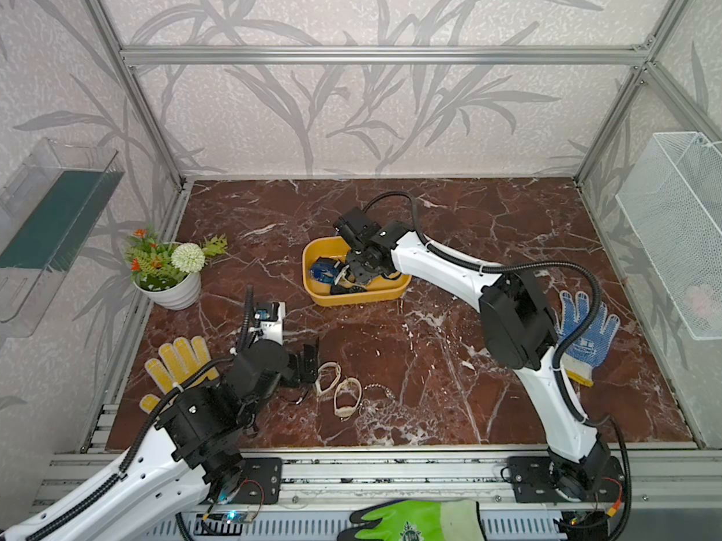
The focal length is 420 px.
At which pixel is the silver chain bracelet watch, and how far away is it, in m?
(389, 393), 0.844 m
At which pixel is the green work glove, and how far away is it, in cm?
(397, 529), 69.0 cm
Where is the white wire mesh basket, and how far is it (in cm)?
(711, 267), 79.9 cm
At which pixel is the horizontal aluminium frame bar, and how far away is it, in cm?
(598, 55), 95.6 cm
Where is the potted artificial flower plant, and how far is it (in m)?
(169, 276), 0.901 m
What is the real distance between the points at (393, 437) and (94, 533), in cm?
48.6
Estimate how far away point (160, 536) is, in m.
0.705
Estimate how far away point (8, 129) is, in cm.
68.7
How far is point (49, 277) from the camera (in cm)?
62.2
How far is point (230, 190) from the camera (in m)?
1.218
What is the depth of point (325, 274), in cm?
100.4
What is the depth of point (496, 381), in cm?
86.6
